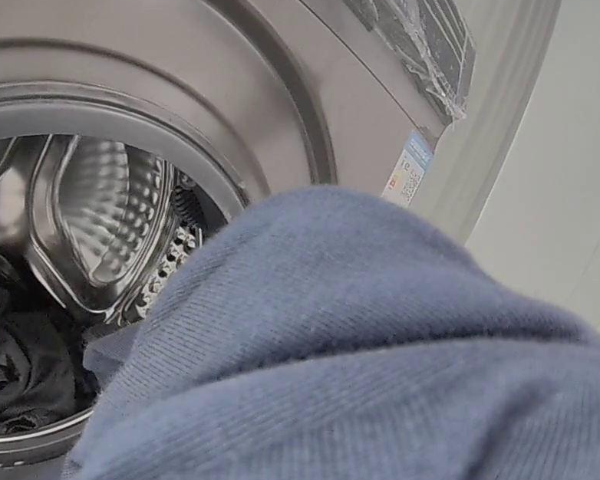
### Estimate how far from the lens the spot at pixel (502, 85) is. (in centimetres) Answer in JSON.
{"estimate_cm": 189.3}

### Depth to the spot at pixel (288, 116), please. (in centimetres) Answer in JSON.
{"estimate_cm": 24.3}

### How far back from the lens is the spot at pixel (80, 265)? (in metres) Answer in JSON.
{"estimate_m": 0.472}

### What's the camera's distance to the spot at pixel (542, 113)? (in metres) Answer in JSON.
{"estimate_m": 2.252}

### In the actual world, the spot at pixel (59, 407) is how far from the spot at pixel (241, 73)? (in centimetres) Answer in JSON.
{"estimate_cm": 35.7}

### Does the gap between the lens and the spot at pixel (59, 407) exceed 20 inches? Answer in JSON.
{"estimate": false}

